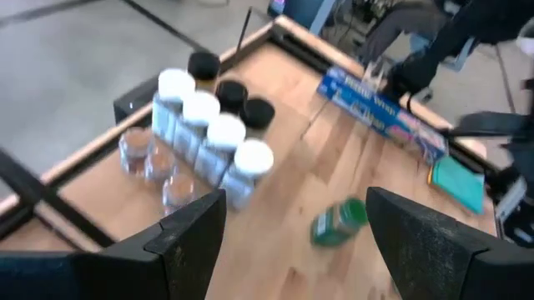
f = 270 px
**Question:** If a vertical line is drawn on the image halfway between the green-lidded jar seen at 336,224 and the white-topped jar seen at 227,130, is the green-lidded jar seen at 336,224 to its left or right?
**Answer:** Right

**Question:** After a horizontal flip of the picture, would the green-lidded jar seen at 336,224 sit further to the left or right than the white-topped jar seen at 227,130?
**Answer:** Left

